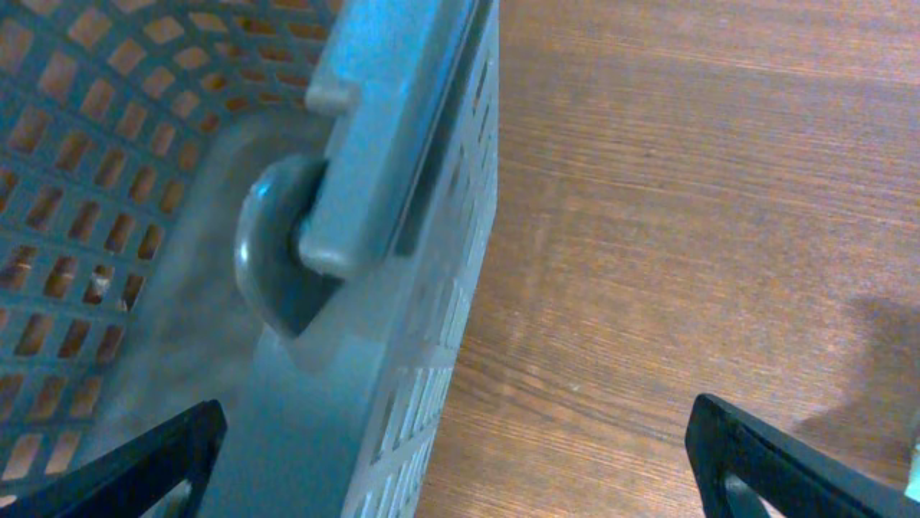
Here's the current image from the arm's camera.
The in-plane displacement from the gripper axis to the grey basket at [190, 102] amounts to 19.9cm left and 2.6cm up.
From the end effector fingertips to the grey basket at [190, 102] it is 34.7cm.
